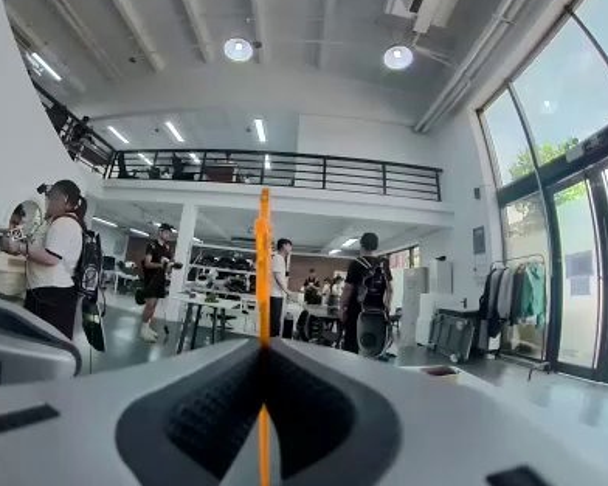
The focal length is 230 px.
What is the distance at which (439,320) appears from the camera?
13.738 feet

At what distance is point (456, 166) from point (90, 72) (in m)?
10.289

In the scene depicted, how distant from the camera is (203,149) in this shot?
4.785 metres

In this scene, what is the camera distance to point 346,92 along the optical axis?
522.2cm

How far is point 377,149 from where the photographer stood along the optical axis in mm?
5163

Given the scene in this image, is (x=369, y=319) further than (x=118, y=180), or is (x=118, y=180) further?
(x=118, y=180)

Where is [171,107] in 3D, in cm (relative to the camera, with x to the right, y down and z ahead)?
(-338.6, -353.8, 491.7)

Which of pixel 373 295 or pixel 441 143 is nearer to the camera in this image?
pixel 373 295

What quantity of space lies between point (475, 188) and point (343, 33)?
4181 millimetres

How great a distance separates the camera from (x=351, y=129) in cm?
522.3

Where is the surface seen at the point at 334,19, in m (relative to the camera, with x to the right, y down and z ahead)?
(0.822, -4.587, 3.717)

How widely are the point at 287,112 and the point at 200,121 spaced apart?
10.302ft

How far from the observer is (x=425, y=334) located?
178.56 inches

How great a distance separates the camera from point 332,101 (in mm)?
5206

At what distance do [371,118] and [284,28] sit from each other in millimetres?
2941

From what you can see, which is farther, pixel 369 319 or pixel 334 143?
pixel 334 143

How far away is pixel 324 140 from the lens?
16.824 feet
